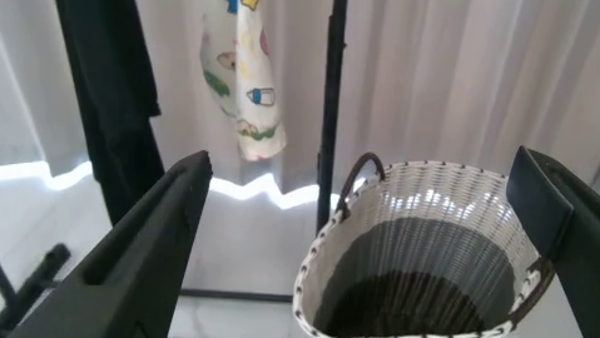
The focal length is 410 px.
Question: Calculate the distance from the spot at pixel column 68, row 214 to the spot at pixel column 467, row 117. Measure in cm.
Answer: 119.2 cm

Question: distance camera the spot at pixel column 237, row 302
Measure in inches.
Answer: 40.3 in

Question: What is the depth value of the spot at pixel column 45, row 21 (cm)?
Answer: 115.4 cm

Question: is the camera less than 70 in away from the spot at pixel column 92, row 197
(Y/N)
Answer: Y

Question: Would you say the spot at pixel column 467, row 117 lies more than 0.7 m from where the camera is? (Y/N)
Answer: Y

